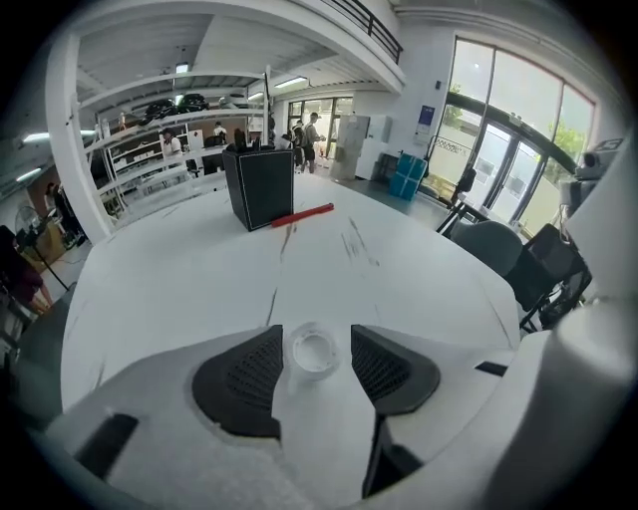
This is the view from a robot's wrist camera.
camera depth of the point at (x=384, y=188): 326.5 centimetres
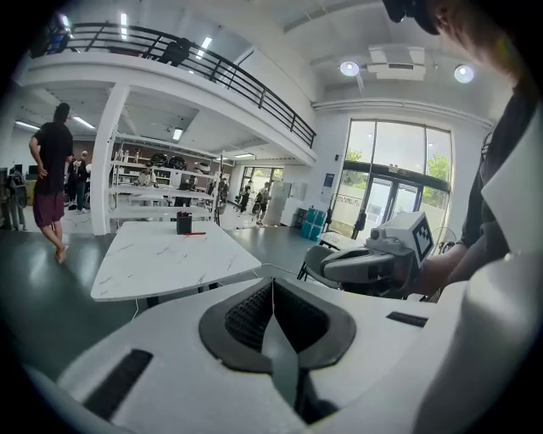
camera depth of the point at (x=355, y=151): 364.4 centimetres
